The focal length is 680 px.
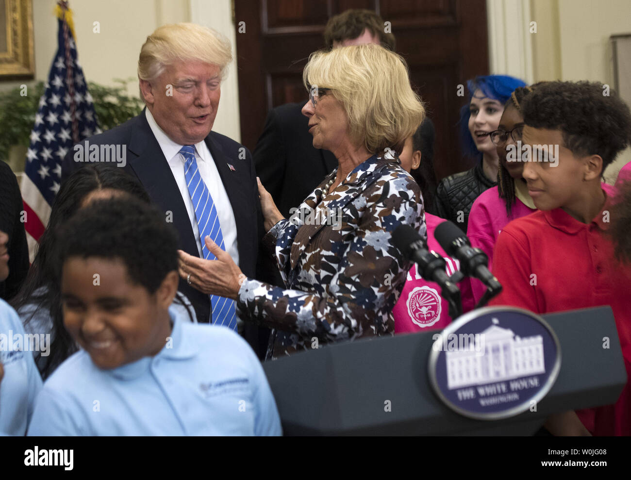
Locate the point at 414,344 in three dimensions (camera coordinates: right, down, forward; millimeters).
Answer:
(149, 158, 1027)

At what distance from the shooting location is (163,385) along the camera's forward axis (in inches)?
45.5

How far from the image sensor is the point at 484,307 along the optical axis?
3.60ft

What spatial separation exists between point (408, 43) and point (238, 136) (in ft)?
4.17

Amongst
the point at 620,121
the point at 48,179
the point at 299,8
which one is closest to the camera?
the point at 620,121

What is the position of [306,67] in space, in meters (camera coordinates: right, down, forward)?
(-0.03, -0.51, 2.00)

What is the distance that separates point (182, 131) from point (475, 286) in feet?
3.57

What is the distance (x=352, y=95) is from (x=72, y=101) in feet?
7.98

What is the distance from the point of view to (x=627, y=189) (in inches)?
62.9

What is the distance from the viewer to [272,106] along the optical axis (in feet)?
14.5

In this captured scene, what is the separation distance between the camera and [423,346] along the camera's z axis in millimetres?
1028

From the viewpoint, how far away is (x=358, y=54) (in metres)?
1.85

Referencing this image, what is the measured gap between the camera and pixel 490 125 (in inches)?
113

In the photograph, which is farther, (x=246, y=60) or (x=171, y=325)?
(x=246, y=60)

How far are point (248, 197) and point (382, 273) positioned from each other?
91cm

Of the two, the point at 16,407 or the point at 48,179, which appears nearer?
the point at 16,407

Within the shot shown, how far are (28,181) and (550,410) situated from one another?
10.6ft

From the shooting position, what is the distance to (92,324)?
42.4 inches

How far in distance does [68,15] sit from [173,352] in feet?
10.2

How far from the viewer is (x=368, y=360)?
100cm

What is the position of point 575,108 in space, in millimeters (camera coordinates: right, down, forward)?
(651, -327, 1697)

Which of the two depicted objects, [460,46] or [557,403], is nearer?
[557,403]
